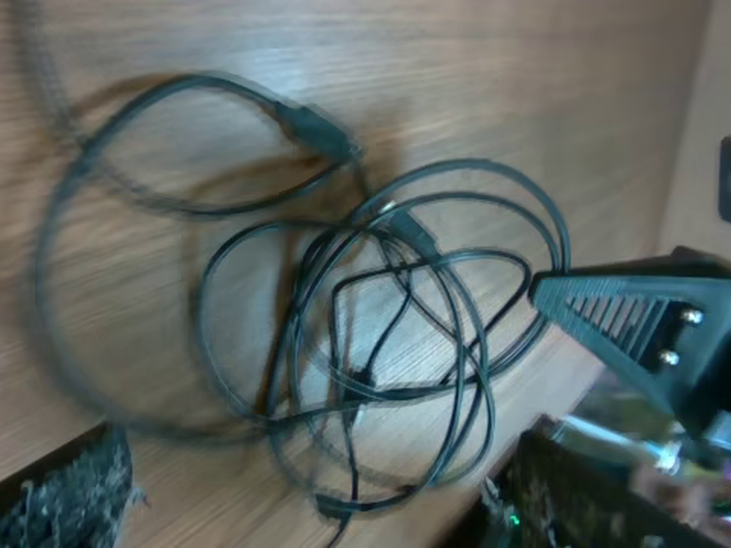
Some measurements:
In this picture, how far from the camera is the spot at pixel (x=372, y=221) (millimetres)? 243
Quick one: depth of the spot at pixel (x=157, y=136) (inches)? 6.0
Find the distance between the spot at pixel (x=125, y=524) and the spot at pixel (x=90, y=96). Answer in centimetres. 15.5
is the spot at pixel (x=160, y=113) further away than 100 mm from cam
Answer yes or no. yes
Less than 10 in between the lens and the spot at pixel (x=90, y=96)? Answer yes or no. yes
